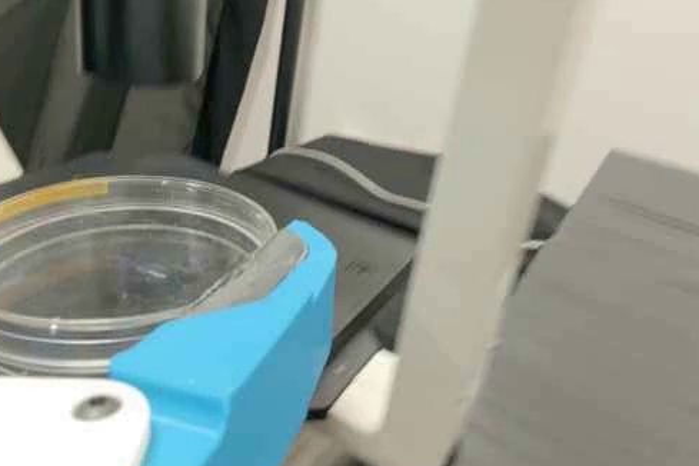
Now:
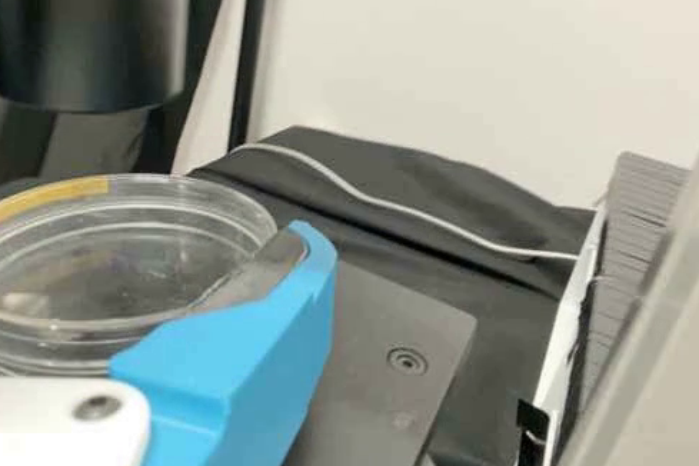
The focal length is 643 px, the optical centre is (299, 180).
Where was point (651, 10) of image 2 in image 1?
[647, 40]
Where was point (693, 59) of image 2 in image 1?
[689, 84]
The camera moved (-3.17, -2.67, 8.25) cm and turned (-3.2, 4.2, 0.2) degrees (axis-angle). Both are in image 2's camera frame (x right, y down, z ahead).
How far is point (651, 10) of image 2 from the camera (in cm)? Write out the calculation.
Same point in image 1: (647, 40)
Lens distortion: small
Corrected for the turn = (647, 40) rotated by (3.2, -4.2, -0.2) degrees = (592, 7)
Shift in x = 592 - 651 = -59 px
Pixels from centre = 592 - 299 = 293 px
Depth = (focal length × move right - pixels from centre × move ahead) / shift = (643 × (-3.17) - 293 × 8.25) / (-59) = (-2038.31 - 2417.25) / (-59) = -4455.56 / (-59) = 75.5 cm
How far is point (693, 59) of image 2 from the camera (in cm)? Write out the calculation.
Same point in image 1: (689, 84)
Lens distortion: small
Corrected for the turn = (689, 84) rotated by (3.2, -4.2, -0.2) degrees = (630, 50)
Shift in x = 630 - 693 = -63 px
Pixels from centre = 630 - 299 = 331 px
Depth = (focal length × move right - pixels from centre × move ahead) / shift = (643 × (-3.17) - 331 × 8.25) / (-63) = (-2038.31 - 2730.75) / (-63) = -4769.06 / (-63) = 75.7 cm
